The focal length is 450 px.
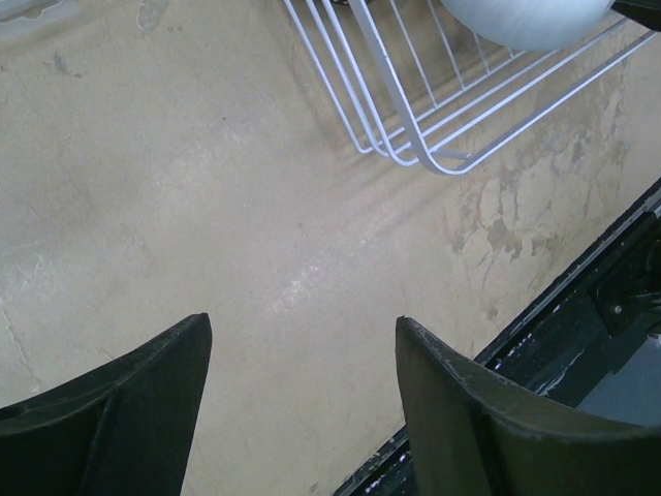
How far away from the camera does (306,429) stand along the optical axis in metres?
0.35

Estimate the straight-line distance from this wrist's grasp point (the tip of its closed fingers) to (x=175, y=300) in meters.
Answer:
0.18

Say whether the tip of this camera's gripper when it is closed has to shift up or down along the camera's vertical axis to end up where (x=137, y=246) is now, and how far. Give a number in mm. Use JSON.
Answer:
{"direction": "up", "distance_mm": 26}

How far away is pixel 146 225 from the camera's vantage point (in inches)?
11.31

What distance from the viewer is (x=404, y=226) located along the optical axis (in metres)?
0.37

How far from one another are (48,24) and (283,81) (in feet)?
0.47

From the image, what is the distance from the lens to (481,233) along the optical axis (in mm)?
405

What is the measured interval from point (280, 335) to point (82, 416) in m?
0.27

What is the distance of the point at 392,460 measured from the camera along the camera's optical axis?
1.282ft

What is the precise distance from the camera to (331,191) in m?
0.34

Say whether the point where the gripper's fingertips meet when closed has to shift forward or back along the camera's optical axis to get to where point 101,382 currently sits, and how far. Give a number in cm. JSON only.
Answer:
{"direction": "back", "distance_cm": 6.0}

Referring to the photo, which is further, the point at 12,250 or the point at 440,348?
the point at 12,250

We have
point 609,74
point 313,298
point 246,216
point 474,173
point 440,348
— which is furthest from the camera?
point 609,74

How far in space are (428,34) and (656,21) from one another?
0.497 ft

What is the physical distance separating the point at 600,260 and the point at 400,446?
0.29 metres

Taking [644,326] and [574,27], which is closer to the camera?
[574,27]

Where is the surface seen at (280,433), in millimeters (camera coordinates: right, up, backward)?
(-39, -144, -345)

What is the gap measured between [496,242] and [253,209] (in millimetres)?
231

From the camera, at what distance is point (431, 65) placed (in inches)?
14.27

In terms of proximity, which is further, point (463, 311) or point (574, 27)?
point (463, 311)

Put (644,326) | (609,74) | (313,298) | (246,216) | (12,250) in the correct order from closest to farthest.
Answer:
(12,250) → (246,216) → (313,298) → (609,74) → (644,326)

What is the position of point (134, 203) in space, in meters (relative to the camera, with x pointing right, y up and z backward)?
(-0.126, 0.029, -0.283)

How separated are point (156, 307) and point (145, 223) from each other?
5.6cm

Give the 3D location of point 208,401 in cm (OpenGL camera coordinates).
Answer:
(-8.8, -11.0, -31.8)

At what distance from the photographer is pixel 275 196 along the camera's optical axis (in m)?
0.32

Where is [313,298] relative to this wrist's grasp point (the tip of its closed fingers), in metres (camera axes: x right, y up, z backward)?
(-0.004, -0.013, -0.195)

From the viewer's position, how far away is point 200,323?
136 mm
